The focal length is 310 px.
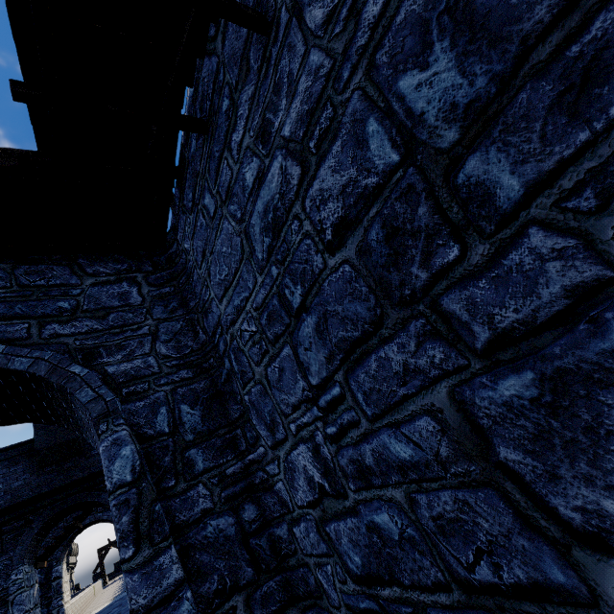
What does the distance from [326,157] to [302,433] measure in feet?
8.05

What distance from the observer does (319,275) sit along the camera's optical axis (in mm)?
2432

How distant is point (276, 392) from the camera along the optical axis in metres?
3.32

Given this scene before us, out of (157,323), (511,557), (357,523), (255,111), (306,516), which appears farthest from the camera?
(157,323)

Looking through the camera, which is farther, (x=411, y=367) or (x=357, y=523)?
(x=357, y=523)

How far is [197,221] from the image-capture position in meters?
4.45

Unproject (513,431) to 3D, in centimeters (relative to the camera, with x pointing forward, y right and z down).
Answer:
(146, 99, 59)

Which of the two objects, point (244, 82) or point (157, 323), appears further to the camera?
point (157, 323)

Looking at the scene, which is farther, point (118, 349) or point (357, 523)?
point (118, 349)

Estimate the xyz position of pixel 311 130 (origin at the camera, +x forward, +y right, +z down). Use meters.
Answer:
(2.25, 0.03, -1.29)

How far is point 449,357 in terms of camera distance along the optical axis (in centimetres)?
167

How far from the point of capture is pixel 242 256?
3471mm

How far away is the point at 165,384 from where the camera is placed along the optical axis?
441 cm

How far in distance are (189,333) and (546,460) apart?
4.65m

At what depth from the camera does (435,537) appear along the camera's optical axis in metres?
1.93

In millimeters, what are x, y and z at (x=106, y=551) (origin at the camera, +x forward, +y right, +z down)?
(39688, -25983, 31564)

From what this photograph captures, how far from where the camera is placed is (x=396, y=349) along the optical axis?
1942 mm

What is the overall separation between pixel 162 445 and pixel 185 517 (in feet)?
2.91

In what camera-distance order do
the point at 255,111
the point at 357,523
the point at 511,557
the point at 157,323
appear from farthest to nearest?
the point at 157,323
the point at 255,111
the point at 357,523
the point at 511,557

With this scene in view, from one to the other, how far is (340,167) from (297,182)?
49 centimetres

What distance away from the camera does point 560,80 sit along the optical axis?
114 centimetres

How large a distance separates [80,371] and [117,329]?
80 centimetres

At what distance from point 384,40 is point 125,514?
461 cm
